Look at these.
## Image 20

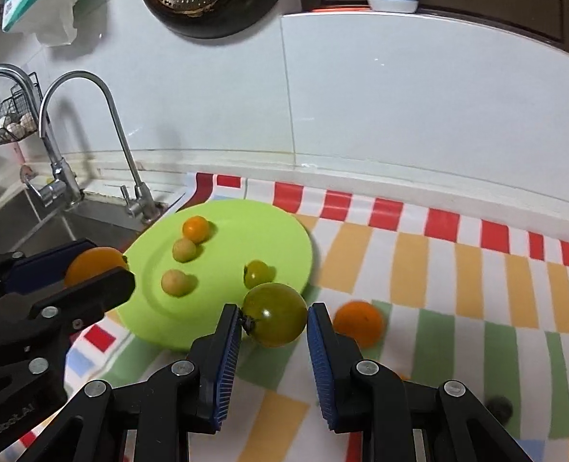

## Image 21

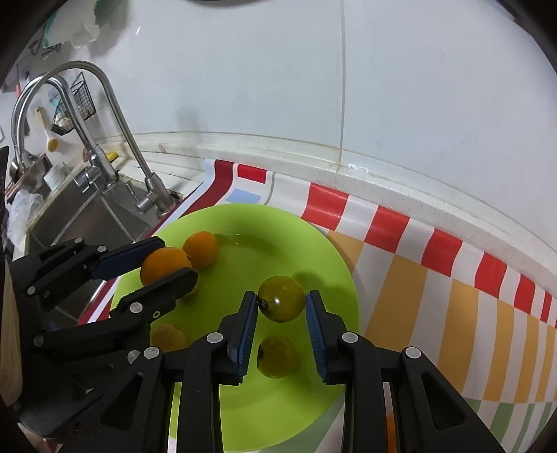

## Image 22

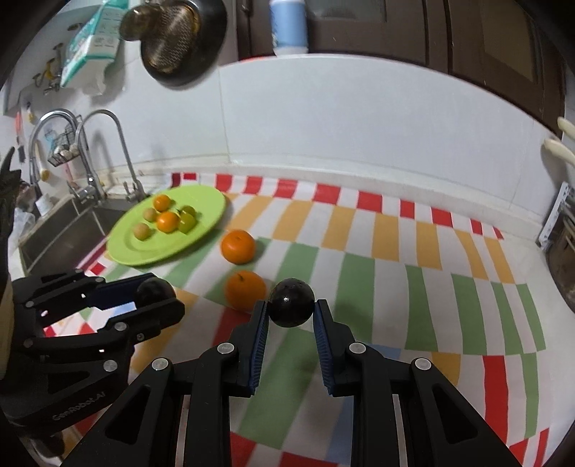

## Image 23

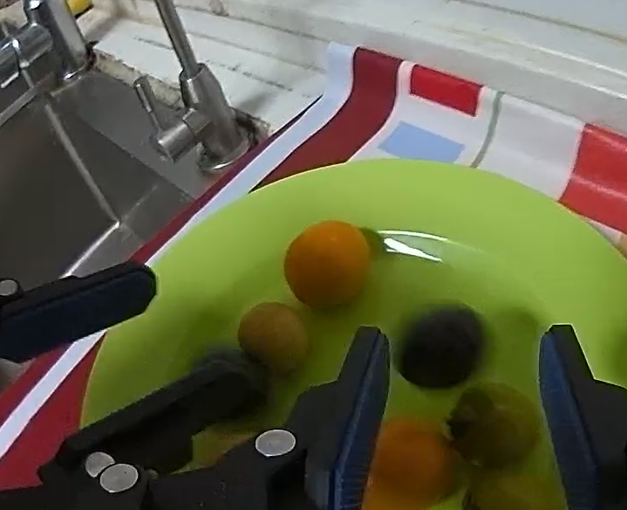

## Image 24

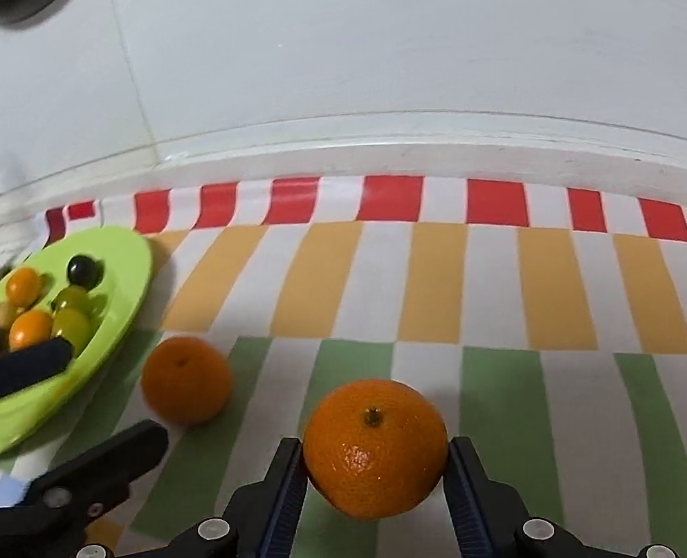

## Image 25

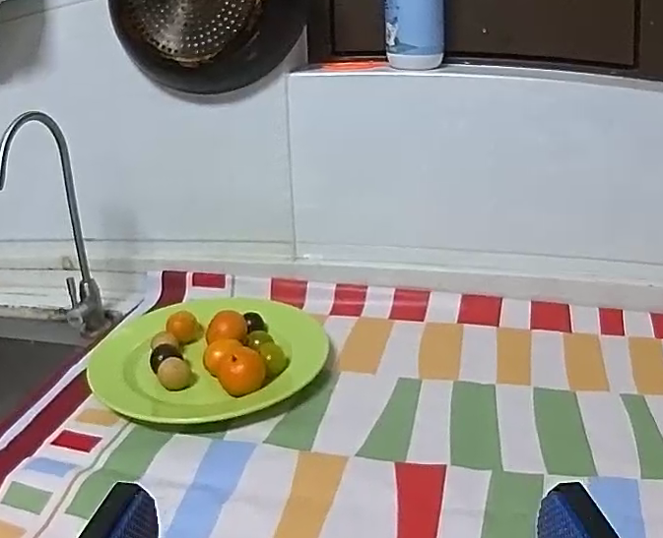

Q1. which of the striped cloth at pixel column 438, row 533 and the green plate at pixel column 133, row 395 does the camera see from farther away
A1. green plate

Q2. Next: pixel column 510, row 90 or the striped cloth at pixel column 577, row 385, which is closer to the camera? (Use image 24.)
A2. striped cloth at pixel column 577, row 385

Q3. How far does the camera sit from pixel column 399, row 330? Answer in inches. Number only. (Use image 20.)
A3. 9.3

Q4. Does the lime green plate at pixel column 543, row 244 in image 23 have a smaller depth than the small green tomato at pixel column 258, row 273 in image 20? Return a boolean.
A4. true

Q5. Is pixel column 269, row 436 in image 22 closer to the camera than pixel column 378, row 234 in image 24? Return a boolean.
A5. true

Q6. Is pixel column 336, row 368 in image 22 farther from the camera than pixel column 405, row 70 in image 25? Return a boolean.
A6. false

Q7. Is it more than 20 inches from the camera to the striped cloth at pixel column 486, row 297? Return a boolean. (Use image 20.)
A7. false

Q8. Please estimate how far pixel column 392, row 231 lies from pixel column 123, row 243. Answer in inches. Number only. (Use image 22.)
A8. 16.4

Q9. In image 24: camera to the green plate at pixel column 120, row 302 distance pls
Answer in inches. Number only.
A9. 9.5

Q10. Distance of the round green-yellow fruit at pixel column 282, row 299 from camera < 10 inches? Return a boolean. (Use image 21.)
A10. true

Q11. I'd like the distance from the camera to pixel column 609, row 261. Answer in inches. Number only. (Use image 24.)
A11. 9.0

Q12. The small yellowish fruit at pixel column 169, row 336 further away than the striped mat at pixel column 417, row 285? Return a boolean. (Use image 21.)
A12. false

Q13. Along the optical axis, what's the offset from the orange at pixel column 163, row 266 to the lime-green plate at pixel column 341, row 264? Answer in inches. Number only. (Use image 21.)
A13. 1.2

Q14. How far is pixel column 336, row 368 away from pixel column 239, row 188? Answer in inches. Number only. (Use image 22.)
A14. 15.3

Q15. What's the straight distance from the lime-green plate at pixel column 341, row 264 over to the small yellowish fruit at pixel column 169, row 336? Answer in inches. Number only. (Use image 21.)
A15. 5.6

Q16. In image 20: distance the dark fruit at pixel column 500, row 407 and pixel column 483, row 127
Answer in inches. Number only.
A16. 11.1

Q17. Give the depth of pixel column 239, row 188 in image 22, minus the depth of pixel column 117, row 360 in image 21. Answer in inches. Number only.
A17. 13.6

